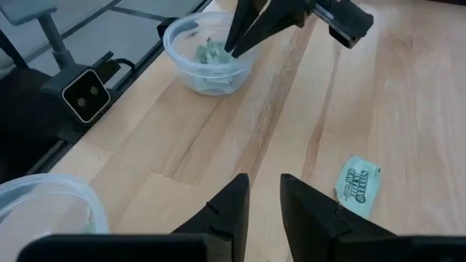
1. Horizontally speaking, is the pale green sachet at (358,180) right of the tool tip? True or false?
True
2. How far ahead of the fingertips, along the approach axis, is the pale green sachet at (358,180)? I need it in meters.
Approx. 0.101 m
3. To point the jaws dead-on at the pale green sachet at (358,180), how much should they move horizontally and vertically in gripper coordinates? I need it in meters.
0.096 m right; 0.055 m down
